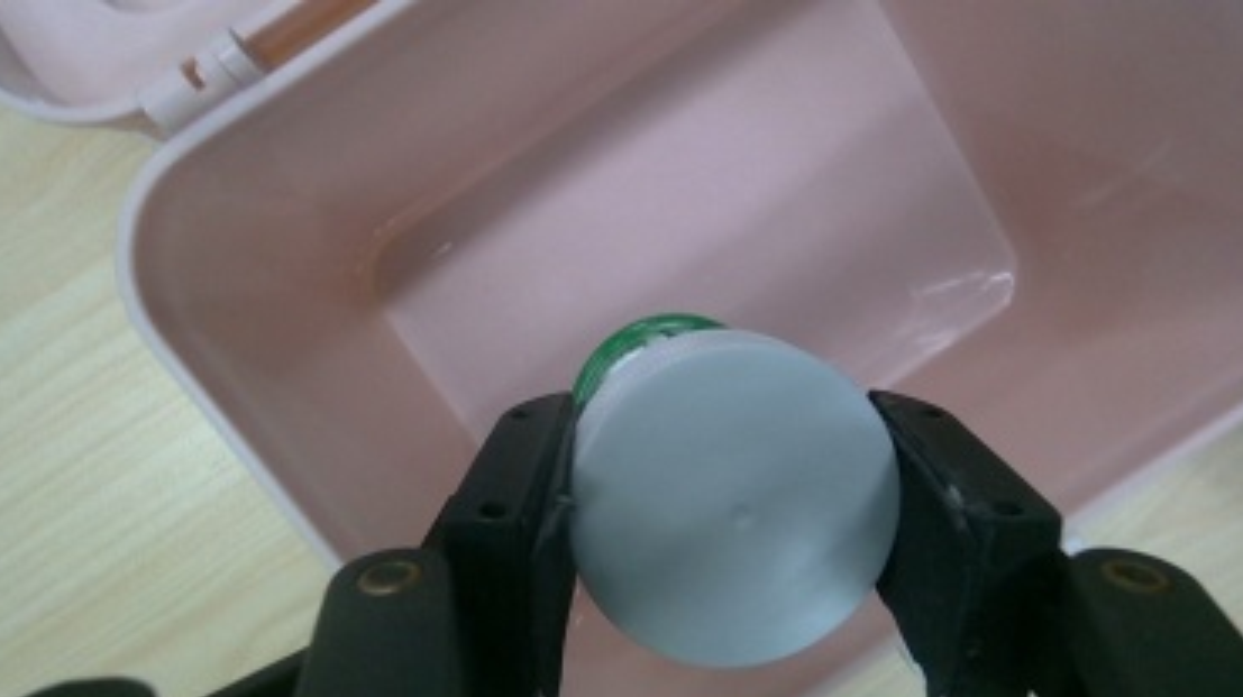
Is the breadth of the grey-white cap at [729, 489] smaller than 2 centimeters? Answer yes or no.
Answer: no
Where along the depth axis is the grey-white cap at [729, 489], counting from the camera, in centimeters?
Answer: 8.9 centimeters
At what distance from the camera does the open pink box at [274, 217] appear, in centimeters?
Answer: 17.6 centimeters
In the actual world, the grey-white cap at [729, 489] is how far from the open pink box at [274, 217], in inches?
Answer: 5.7 inches
